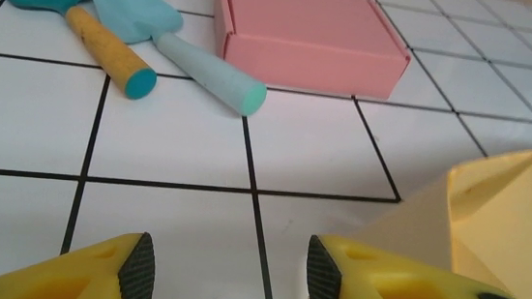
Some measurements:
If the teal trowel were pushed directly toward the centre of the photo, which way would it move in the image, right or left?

Right.

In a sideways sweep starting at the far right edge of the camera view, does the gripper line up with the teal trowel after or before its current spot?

After.

